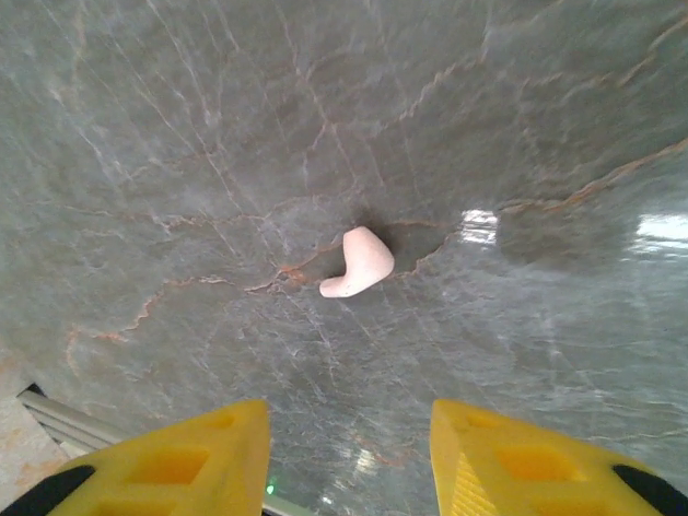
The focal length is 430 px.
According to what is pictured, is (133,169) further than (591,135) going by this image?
Yes

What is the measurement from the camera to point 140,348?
0.792 ft

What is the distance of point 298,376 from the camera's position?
0.603ft

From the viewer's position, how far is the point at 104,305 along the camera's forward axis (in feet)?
0.762

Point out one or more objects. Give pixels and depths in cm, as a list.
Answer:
- desk [159, 159]: 14.6 cm

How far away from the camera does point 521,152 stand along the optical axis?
0.092 metres

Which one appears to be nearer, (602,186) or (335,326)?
(602,186)

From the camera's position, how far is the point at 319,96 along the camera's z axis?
106 millimetres

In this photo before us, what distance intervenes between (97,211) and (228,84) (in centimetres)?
10.2

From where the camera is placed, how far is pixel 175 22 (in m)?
0.113

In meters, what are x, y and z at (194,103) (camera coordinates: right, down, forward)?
(-0.044, -0.046, 0.125)

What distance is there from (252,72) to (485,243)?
0.075 m

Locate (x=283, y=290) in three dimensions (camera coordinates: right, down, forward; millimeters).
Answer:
(-22, 12, 155)

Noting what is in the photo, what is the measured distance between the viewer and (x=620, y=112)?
0.080 meters

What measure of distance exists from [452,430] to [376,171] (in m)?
0.065

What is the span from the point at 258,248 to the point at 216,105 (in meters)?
0.049

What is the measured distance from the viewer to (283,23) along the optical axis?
0.327ft

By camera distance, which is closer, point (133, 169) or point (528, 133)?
point (528, 133)
